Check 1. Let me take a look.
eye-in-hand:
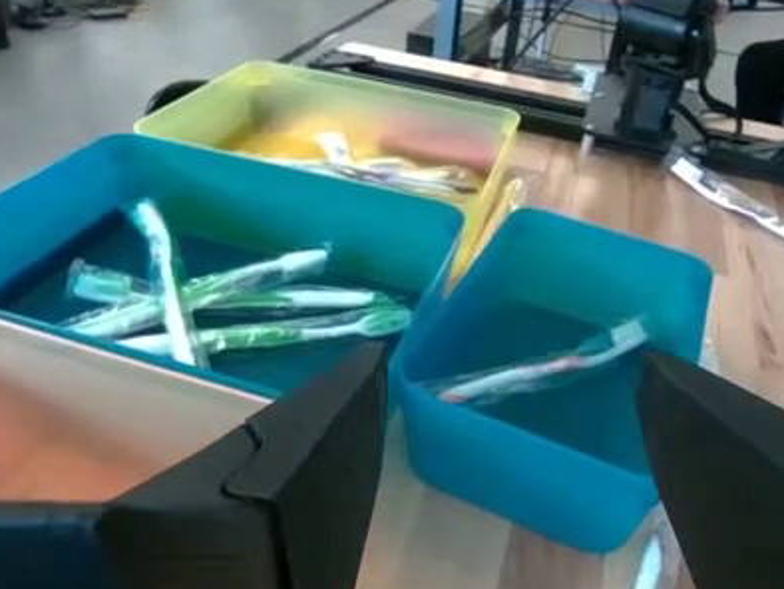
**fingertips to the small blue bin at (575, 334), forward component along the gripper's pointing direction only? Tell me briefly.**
280 millimeters more.

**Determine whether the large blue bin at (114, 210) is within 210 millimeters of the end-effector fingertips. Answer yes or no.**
no

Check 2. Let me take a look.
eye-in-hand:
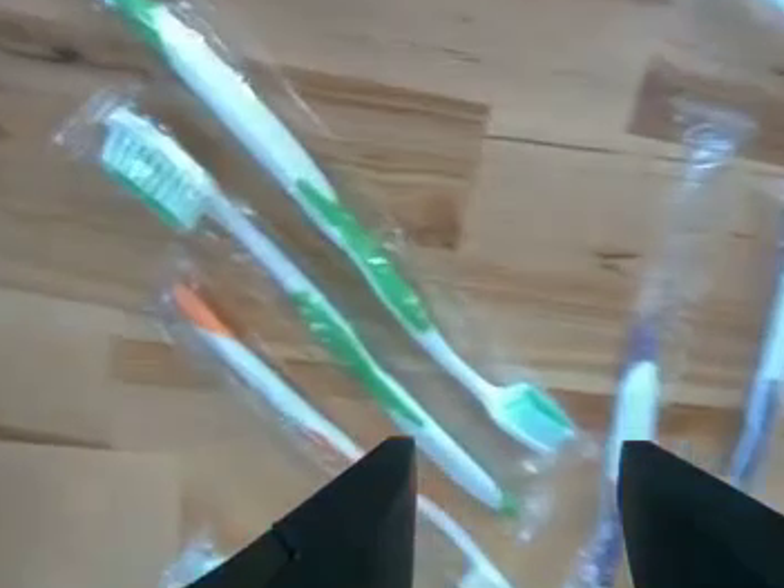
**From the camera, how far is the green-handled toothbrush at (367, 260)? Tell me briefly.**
Looks like 206 millimeters.

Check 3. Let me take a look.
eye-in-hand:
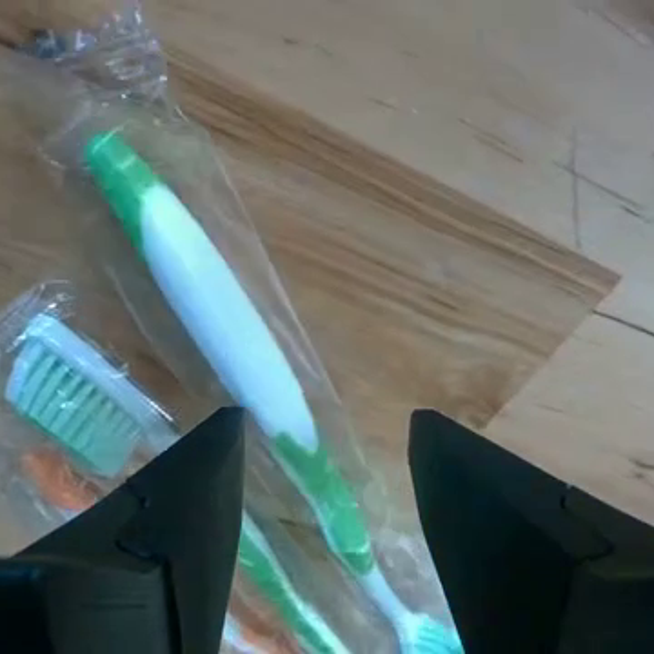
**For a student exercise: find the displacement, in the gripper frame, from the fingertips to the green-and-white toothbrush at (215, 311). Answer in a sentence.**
The green-and-white toothbrush at (215, 311) is 19 millimeters left, 25 millimeters up and 4 millimeters back.

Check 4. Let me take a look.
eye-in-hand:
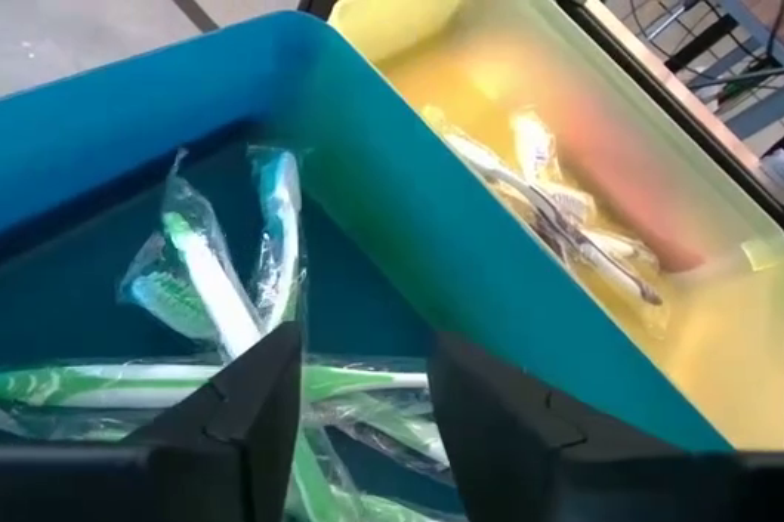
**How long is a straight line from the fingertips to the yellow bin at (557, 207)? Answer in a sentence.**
It measures 203 millimeters.

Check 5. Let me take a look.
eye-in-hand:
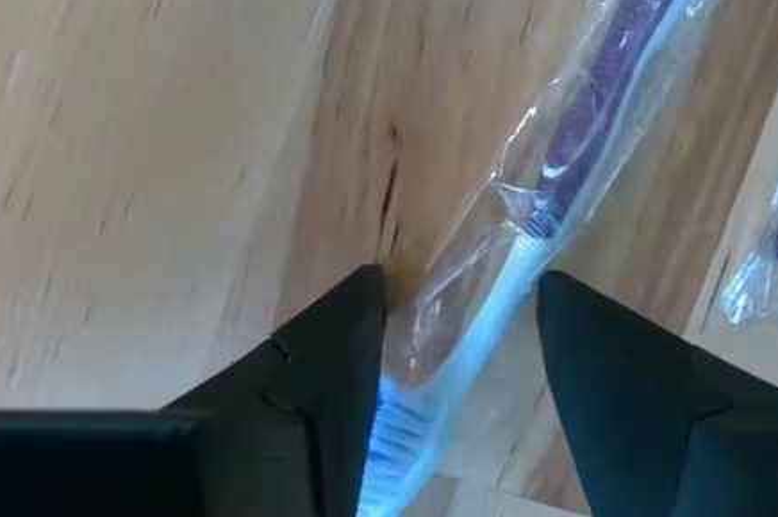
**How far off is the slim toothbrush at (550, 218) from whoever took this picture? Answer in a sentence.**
That's 97 millimeters.

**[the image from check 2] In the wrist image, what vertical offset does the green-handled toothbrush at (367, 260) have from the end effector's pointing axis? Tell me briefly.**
Approximately 8 millimeters up.

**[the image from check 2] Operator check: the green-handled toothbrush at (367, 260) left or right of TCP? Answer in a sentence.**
I'm going with left.

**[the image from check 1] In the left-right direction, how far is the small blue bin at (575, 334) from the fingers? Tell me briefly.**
Around 66 millimeters right.

